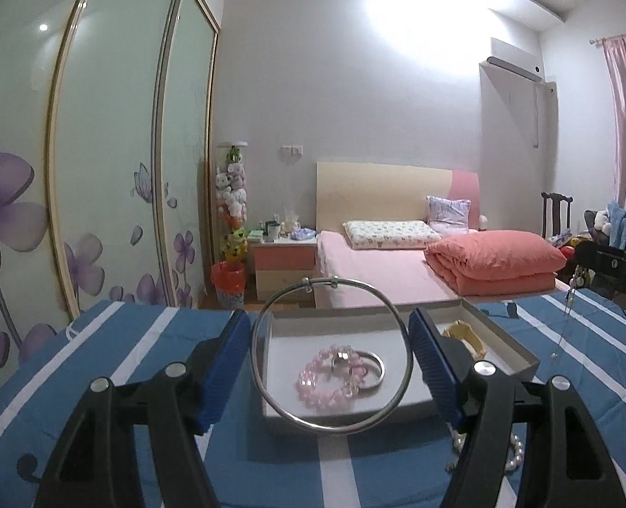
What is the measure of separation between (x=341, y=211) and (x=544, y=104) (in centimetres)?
272.7

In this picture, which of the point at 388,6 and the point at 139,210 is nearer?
the point at 139,210

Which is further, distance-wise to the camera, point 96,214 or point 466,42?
point 466,42

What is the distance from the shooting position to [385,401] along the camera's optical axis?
0.893 ft

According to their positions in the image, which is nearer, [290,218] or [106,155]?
[106,155]

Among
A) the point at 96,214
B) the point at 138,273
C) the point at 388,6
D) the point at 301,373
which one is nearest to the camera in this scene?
the point at 301,373

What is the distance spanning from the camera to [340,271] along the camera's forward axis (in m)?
1.505

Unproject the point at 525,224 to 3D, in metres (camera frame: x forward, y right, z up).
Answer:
(2.394, 2.249, 0.295)

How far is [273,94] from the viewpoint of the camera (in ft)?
6.605

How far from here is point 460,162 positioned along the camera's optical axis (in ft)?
7.270

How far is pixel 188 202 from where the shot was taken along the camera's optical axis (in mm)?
1771

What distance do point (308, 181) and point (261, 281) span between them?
86.5 centimetres

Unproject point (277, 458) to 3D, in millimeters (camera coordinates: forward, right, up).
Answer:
(203, -35, -182)

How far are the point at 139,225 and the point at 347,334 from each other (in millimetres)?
1222

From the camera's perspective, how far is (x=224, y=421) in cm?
24.2

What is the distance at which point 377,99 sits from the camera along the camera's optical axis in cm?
205.7

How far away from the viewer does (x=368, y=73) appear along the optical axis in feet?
6.532

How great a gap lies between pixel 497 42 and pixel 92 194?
10.920ft

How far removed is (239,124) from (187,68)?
0.693 meters

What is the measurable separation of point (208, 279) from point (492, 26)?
3809mm

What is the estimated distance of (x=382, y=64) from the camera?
1.968 metres

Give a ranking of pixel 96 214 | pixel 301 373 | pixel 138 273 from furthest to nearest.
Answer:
pixel 138 273
pixel 96 214
pixel 301 373

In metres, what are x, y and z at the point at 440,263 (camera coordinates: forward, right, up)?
(1.483, 0.715, -0.056)
